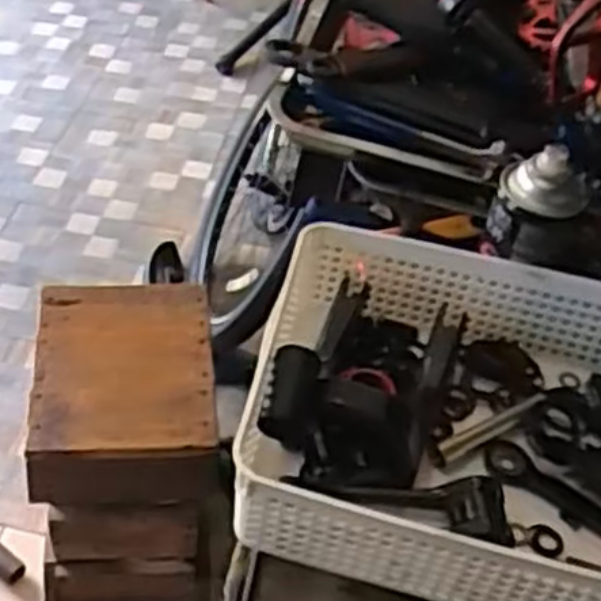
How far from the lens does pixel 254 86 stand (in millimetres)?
2576

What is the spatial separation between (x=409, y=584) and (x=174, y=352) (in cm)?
81.8

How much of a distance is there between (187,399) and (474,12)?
0.693 metres

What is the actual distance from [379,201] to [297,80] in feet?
0.439

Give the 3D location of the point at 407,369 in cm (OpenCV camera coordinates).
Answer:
(7.9, 5.0, 74.2)

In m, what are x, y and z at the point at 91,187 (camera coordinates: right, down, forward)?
(-0.493, -0.266, 2.244)

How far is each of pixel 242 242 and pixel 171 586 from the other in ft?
2.516

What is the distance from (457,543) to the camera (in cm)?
56.0

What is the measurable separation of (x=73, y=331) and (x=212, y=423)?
0.257 m

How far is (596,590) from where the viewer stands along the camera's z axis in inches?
22.33

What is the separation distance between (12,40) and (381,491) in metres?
2.384

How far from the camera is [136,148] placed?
2.415 m

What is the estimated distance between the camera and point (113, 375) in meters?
1.340

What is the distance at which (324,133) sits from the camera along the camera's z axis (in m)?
0.866

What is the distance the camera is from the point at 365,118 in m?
0.867

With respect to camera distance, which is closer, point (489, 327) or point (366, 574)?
point (366, 574)

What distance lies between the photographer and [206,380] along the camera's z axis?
1.362 meters

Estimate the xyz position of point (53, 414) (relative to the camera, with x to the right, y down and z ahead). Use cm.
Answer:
(-32.7, 15.0, 128.0)

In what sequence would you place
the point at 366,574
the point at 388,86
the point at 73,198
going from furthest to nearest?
the point at 73,198
the point at 388,86
the point at 366,574

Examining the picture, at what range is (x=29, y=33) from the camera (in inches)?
106.11

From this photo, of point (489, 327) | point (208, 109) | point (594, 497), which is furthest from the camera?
point (208, 109)

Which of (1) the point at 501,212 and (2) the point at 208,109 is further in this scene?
(2) the point at 208,109

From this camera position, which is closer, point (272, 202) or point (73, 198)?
point (272, 202)
